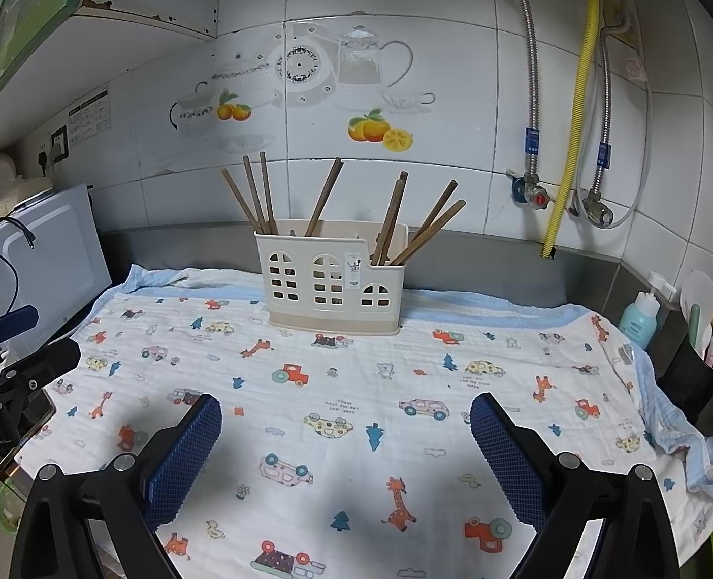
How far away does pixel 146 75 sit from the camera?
15.50 inches

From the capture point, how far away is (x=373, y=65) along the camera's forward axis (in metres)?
0.387

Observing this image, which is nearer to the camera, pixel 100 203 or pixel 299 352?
pixel 299 352

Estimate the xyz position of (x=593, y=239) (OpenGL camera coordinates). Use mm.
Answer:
(448, 101, -462)

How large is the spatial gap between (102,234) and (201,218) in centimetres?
30.1

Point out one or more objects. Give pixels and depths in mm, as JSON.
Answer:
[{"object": "printed cloth", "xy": [345, 371], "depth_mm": 372}]

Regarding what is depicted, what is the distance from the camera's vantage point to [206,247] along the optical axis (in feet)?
1.753

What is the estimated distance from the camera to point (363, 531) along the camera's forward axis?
0.201m

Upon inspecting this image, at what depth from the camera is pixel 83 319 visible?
1.473 feet

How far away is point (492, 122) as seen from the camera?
1.329ft

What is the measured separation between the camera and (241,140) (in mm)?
463

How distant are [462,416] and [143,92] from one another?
2.471 ft

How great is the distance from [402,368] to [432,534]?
20.9cm

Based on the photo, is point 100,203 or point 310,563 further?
point 100,203

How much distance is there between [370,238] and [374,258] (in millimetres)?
59

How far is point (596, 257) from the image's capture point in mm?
457

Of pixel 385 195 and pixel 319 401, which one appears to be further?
pixel 385 195

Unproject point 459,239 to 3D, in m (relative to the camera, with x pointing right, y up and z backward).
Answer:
(0.167, 0.082, -0.484)
